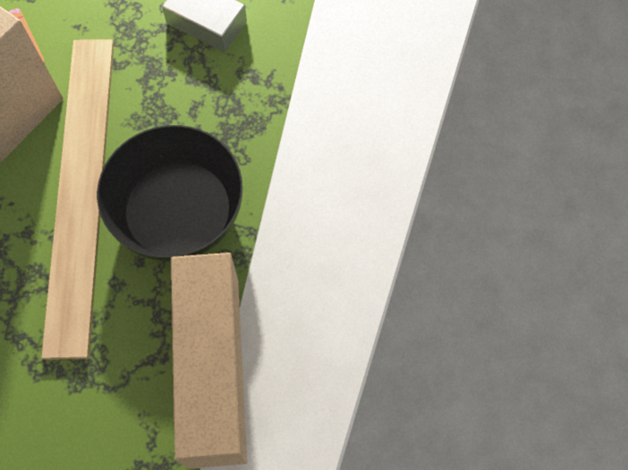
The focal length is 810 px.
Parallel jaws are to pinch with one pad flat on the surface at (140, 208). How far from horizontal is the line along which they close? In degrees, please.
90
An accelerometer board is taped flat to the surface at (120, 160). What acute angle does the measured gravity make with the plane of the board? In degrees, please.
12
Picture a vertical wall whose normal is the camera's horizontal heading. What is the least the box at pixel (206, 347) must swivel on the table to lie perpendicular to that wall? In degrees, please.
5
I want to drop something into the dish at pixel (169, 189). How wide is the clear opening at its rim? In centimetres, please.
8.8
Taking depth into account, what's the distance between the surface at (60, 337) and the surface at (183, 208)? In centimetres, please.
11.2
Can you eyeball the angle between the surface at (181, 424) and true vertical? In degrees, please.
90
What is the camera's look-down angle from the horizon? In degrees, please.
69
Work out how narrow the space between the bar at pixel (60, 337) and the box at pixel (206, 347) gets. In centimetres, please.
5.8
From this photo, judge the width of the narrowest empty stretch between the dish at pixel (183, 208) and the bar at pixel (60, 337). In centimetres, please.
1.6
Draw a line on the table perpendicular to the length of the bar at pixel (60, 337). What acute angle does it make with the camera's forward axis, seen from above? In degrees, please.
89
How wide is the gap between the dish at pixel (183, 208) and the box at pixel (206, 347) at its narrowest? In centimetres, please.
0.6
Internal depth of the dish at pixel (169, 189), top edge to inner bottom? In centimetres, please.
3.2
